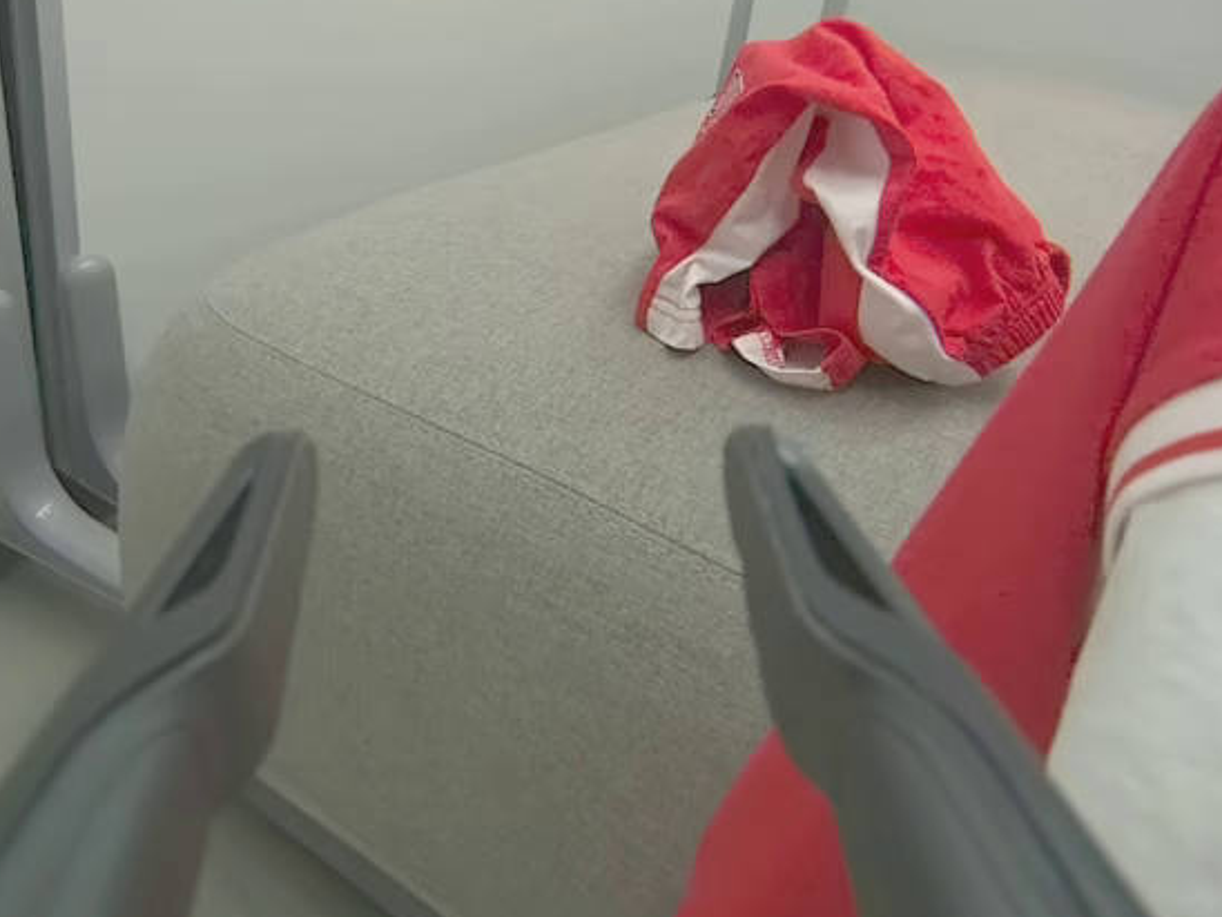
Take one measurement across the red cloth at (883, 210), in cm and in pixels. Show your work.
Real size ≈ 13.2 cm
Edges: (783, 378), (949, 101)
Apparent size = √((949 − 783)² + (378 − 101)²) = 323 px
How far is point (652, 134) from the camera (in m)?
0.751
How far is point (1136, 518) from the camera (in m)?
0.181
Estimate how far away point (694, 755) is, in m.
0.361
